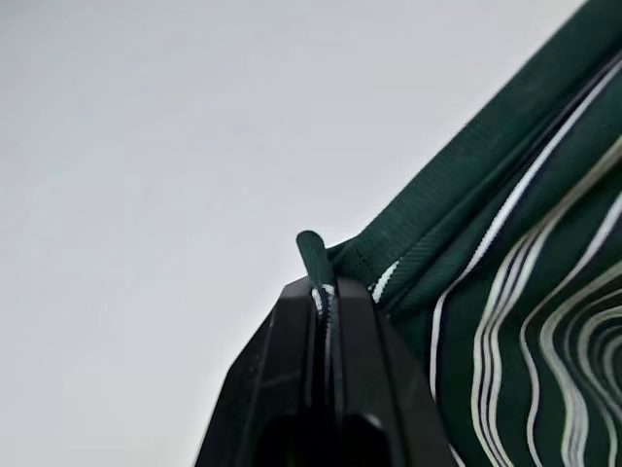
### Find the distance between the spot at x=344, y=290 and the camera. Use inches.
3.1

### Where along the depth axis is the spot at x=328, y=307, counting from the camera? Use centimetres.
7.2

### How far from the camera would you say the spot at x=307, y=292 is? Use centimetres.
7.8

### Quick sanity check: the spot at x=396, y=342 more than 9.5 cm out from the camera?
nope

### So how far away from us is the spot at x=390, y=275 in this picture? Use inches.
3.5

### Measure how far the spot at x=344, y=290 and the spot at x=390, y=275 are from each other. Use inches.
0.7

